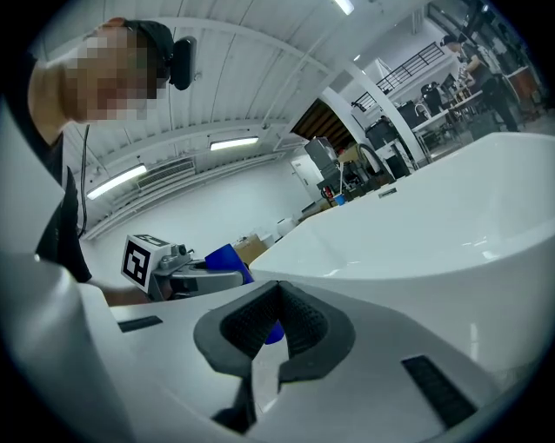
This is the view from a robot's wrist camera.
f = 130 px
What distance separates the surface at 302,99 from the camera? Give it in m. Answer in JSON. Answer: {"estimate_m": 2.511}
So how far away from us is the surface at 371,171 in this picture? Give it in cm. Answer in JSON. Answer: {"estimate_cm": 262.0}
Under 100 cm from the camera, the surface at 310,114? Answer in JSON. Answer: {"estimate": false}
